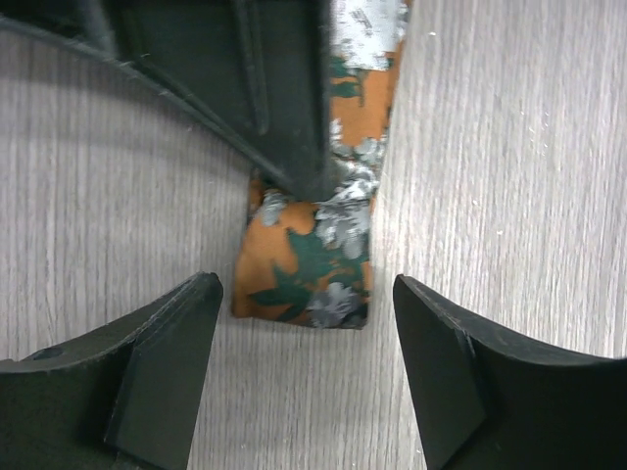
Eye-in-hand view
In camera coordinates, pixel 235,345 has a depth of 16 centimeters.
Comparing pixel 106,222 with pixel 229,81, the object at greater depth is pixel 106,222.
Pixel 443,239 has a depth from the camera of 17 centimeters.
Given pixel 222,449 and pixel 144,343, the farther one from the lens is pixel 222,449.
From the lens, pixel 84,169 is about 15 centimeters away.
